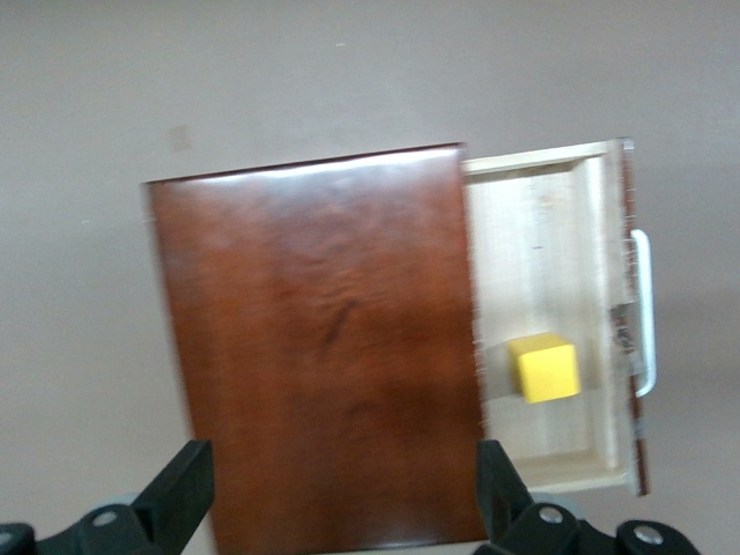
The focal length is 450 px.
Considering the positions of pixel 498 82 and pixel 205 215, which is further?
pixel 498 82

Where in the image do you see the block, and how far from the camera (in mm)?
(544, 365), 416 mm

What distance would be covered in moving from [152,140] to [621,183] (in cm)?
53.0

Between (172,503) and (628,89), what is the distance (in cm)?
61.4

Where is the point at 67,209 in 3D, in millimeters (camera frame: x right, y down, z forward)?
(-398, -95, 578)

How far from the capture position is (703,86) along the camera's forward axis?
0.523 meters

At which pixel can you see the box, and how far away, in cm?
(325,348), 37.3 cm

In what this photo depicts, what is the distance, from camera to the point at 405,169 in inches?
13.76

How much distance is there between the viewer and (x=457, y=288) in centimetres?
36.1

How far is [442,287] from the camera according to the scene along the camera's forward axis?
0.362 m

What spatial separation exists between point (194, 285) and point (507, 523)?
320 millimetres

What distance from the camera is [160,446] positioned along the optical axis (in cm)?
62.1

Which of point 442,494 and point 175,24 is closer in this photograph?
point 442,494

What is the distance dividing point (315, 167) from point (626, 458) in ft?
1.258

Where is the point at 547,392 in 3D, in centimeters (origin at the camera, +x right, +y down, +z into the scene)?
(16.4, 10.4, 42.0)

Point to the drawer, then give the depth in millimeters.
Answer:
[544, 231], 447 millimeters

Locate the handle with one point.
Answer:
(644, 313)

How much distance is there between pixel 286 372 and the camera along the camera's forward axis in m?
0.377

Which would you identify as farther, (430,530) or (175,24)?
(175,24)

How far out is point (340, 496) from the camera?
15.48 inches

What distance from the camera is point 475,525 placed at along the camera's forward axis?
39.3 centimetres
